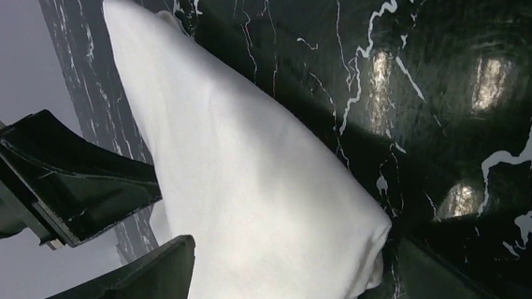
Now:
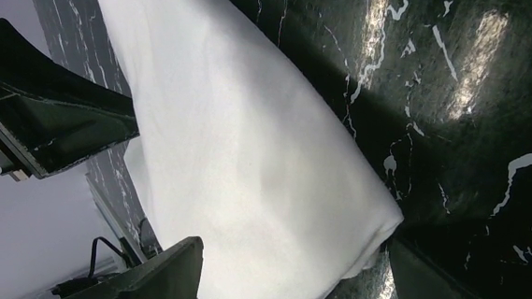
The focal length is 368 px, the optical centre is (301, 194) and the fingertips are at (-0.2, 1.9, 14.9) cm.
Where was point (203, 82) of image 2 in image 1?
[211, 137]
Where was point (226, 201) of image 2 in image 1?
[242, 240]
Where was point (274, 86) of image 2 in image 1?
[269, 128]
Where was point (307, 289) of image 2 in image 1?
out of view
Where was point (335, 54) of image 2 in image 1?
[321, 95]
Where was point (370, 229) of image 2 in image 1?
[364, 237]
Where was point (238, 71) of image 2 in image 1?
[239, 121]
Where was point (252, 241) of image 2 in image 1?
[266, 276]
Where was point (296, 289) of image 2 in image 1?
out of view
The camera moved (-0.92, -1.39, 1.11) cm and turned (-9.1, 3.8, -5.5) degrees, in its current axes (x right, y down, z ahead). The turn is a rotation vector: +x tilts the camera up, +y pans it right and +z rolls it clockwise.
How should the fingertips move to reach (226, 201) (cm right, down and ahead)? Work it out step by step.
Match in image 1: (242, 240)
Lens distortion: small
Without the rotation = (242, 240) rotated by (9.1, -3.8, 5.5) degrees = (216, 175)
Disparity in y = 175 - 201 = -26 px
Pixels from centre = 175 - 194 = -19 px
Depth = (focal length × move down - pixels from centre × move ahead) / disparity = (368 × (-1.39) - (-19) × 1.11) / (-26) = (-511.52 - (-21.09)) / (-26) = -490.43 / (-26) = 18.9 cm
Right of the camera = (x - centre x) × depth / focal length = (226 - 301) × 18.9 / 368 = -3.9 cm
Down from the camera = (y - centre y) × depth / focal length = (201 - 194) × 18.9 / 368 = 0.4 cm
From the fingertips = (right, down, depth) - fingertips = (-3.9, 0.4, 18.9) - (-0.2, 1.9, 14.9) = (-3.7, -1.5, 4.0) cm
Is that point where the fingertips would close? no
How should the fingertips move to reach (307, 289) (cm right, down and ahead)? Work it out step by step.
Match in image 1: out of view, so can't triangulate
Depth by eye ≈ 16.5 cm
Right of the camera = (x - centre x) × depth / focal length = (307 - 301) × 16.5 / 368 = 0.3 cm
Down from the camera = (y - centre y) × depth / focal length = (289 - 194) × 16.5 / 368 = 4.3 cm
From the fingertips = (right, down, depth) - fingertips = (0.3, 4.3, 16.5) - (-0.2, 1.9, 14.9) = (0.5, 2.4, 1.6) cm
Is that point where the fingertips would close? no
